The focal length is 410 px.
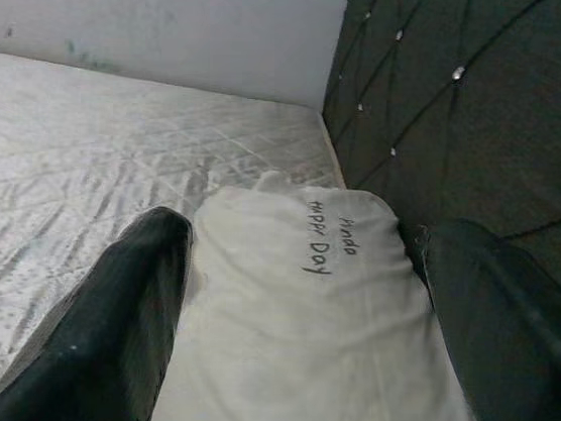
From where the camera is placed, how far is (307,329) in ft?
1.28

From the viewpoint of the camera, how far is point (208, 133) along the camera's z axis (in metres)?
1.10

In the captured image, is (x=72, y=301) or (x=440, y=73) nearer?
(x=72, y=301)

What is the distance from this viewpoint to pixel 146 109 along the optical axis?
1157 millimetres

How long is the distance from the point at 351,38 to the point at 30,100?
0.87 metres

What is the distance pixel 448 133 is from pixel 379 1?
52.4cm

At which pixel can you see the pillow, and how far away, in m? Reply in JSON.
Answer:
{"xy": [305, 306], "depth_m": 0.414}

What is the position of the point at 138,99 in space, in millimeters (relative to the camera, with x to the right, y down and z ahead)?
(-419, -328, 1209)

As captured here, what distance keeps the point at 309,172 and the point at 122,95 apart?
2.039 feet

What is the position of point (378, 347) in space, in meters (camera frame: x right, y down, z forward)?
(0.091, 0.128, 0.383)

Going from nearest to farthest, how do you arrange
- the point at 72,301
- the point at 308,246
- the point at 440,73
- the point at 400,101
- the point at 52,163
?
the point at 72,301 → the point at 308,246 → the point at 440,73 → the point at 400,101 → the point at 52,163

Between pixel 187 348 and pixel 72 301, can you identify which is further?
pixel 187 348

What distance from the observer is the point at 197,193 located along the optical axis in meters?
0.85

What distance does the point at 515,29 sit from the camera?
45.5 centimetres

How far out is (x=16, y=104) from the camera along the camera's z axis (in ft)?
3.39

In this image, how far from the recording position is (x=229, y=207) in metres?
0.62

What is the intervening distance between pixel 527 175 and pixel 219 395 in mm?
352

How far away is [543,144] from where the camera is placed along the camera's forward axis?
38.7 cm
